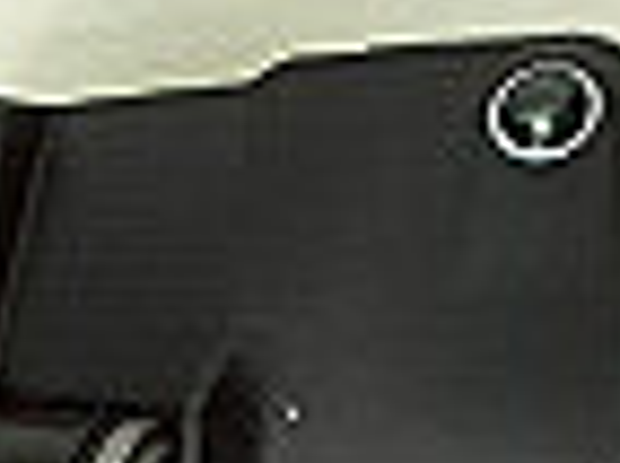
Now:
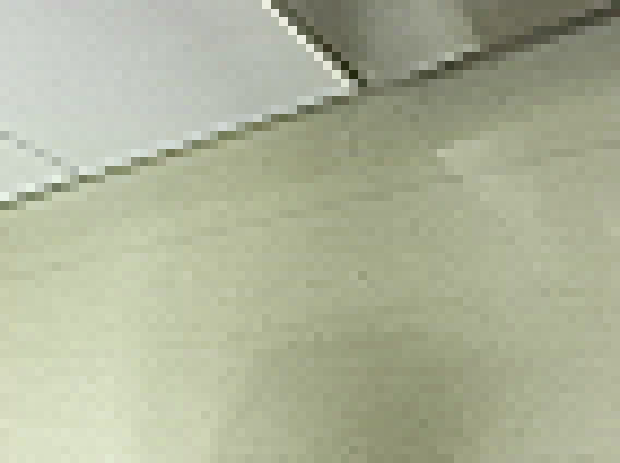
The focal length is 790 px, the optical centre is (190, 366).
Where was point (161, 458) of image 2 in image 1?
out of view
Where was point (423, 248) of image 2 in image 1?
out of view
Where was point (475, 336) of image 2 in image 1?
out of view
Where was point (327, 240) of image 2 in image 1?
out of view
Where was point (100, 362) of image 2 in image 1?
out of view
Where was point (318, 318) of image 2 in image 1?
out of view
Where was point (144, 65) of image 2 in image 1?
out of view
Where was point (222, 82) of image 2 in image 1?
out of view
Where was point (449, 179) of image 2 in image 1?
out of view
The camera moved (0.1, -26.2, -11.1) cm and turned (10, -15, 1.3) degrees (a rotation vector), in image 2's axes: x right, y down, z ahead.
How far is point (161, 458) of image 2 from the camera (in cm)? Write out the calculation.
In image 1: out of view, so can't triangulate
Estimated depth ≈ 114.8 cm
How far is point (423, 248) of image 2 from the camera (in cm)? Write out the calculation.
In image 1: out of view, so can't triangulate
Estimated depth ≈ 94.5 cm
